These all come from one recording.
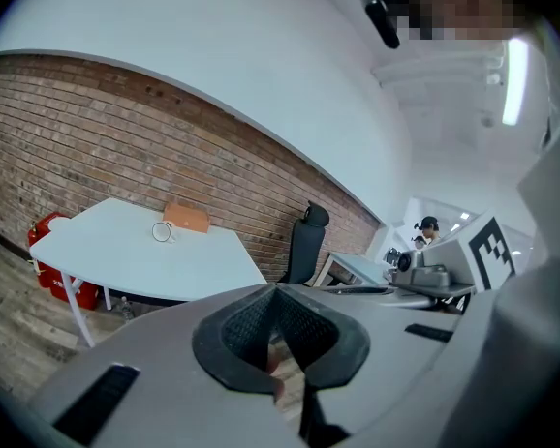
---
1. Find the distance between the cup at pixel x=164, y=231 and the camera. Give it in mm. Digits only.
456
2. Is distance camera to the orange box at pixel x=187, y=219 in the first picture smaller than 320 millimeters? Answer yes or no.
no
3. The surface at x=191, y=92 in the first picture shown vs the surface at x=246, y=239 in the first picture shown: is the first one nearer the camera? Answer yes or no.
yes
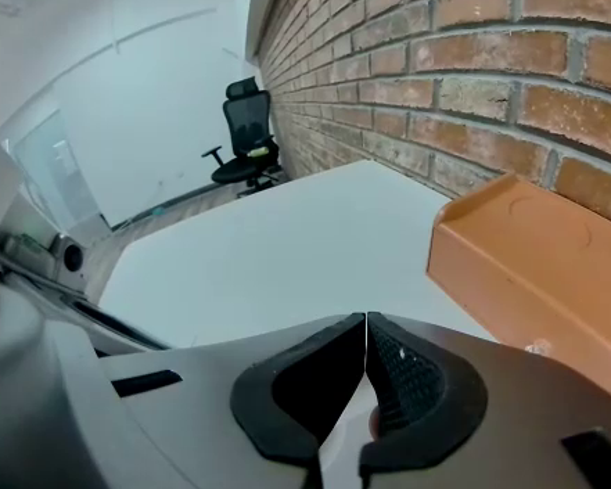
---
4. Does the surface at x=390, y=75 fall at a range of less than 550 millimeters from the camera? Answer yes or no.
yes
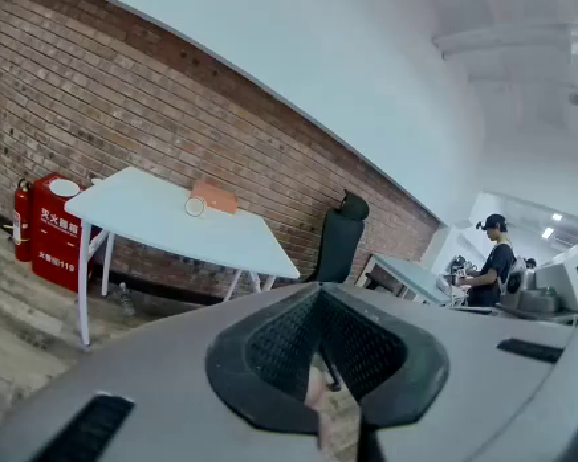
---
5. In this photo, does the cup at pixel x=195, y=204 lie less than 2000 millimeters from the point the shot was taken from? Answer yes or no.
yes
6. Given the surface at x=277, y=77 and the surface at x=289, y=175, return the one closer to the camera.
surface at x=277, y=77
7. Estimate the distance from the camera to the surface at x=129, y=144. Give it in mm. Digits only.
794
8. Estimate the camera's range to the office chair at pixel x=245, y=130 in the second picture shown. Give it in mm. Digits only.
1736
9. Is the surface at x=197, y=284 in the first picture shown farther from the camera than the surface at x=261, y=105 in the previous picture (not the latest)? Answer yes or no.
no
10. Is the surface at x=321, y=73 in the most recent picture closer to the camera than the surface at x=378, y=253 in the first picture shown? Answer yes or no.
yes
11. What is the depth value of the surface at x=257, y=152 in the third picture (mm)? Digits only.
1058
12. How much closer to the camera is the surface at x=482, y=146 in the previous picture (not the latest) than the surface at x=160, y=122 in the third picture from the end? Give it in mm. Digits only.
334
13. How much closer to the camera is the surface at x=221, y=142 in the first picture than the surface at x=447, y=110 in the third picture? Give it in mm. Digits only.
602
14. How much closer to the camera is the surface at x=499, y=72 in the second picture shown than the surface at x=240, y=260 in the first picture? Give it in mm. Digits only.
525
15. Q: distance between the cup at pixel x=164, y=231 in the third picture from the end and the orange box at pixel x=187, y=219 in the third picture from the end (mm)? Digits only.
200
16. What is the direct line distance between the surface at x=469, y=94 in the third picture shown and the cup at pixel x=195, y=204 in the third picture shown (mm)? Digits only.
2847
